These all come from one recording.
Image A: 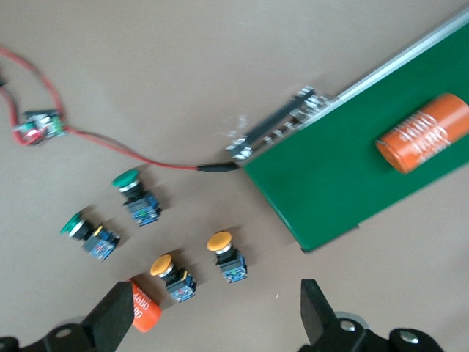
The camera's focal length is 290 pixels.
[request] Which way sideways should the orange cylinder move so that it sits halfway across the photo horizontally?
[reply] left
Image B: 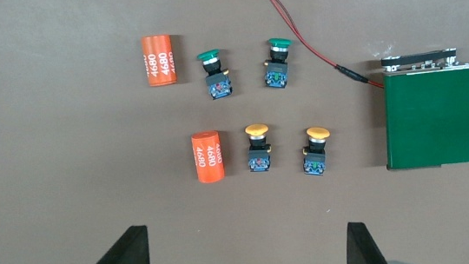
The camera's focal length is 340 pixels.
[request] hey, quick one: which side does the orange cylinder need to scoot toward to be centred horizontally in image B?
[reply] right
